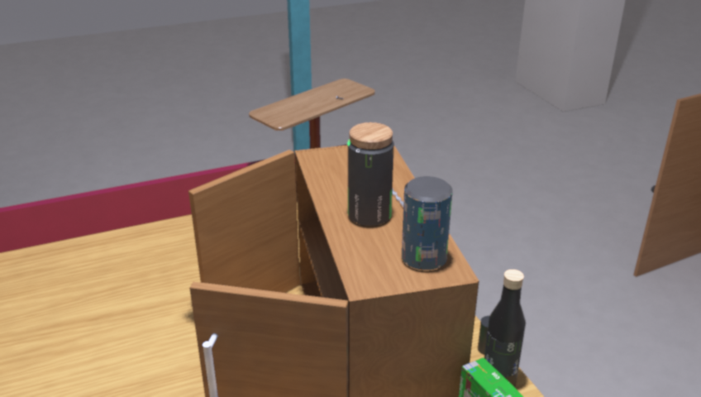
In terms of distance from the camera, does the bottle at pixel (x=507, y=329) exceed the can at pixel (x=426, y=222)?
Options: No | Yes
Yes
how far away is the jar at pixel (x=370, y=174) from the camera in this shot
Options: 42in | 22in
42in
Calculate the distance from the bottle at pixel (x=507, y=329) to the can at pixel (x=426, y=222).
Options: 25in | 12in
12in
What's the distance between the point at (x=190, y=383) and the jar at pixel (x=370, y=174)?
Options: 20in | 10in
20in
